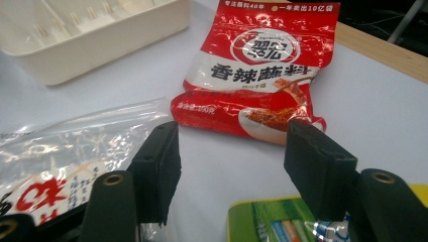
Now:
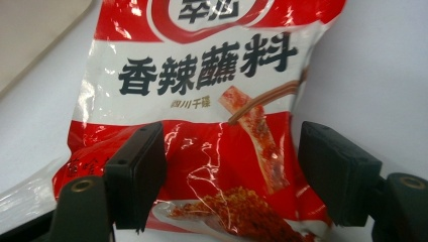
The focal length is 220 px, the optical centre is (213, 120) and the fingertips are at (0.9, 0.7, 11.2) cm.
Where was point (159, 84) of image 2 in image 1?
[234, 77]
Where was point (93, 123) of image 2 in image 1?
[194, 84]
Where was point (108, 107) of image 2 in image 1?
[204, 80]
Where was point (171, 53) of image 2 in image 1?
[241, 67]
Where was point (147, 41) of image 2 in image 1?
[229, 59]
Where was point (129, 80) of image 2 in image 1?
[217, 72]
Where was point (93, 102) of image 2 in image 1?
[195, 76]
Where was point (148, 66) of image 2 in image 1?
[228, 69]
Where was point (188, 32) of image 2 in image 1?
[252, 60]
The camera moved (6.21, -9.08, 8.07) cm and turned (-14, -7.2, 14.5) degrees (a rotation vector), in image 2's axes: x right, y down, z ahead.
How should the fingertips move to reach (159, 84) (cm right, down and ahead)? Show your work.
Match in image 1: (234, 77)
Lens distortion: small
With the camera's turn undone = (234, 77) rotated by (14, 7.2, -14.5) degrees = (245, 8)
Parallax in x = 245 - 159 = 86 px
Pixels from centre = 245 - 213 = 32 px
Depth = (focal length · move right - pixels from centre · move ahead) / parallax = (220 · 6.21 - 32 · 8.07) / 86 = (1366.2 - 258.24) / 86 = 1107.96 / 86 = 12.9 cm
Right of the camera = (x - centre x) · depth / focal length = (159 - 213) · 12.9 / 220 = -3.2 cm
Down from the camera = (y - centre y) · depth / focal length = (84 - 120) · 12.9 / 220 = -2.1 cm
Offset = (right, down, depth) - fingertips = (-3.2, -2.1, 12.9) - (0.9, 0.7, 11.2) = (-4.1, -2.8, 1.7) cm
Between the fingers? no
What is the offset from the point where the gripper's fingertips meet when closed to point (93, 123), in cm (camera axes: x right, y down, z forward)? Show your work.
Match in image 1: (194, 84)
Lens distortion: small
With the camera's turn undone = (194, 84) rotated by (14, 7.2, -14.5) degrees = (205, 29)
Parallax in x = 205 - 93 = 112 px
Pixels from centre = 205 - 213 = -8 px
Depth = (focal length · move right - pixels from centre · move ahead) / parallax = (220 · 6.21 - (-8) · 8.07) / 112 = (1366.2 - (-64.56)) / 112 = 1430.76 / 112 = 12.8 cm
Right of the camera = (x - centre x) · depth / focal length = (93 - 213) · 12.8 / 220 = -7.0 cm
Down from the camera = (y - centre y) · depth / focal length = (123 - 120) · 12.8 / 220 = 0.2 cm
Offset = (right, down, depth) - fingertips = (-7.0, 0.2, 12.8) - (0.9, 0.7, 11.2) = (-7.9, -0.5, 1.6) cm
Between the fingers? no
